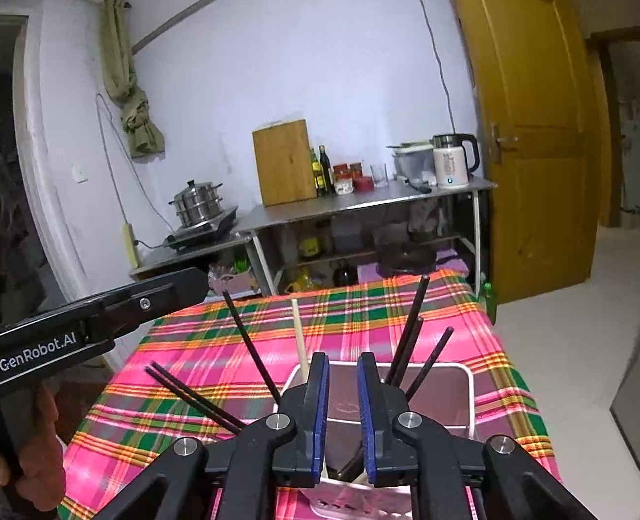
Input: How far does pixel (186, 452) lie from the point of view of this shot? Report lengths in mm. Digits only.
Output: 61
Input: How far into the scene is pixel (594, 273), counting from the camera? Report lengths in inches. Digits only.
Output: 56.6
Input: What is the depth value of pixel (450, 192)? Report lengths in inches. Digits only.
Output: 45.1
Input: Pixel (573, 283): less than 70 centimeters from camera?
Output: No
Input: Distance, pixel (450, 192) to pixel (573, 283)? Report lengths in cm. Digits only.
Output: 114.7
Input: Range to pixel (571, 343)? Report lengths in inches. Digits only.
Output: 41.2
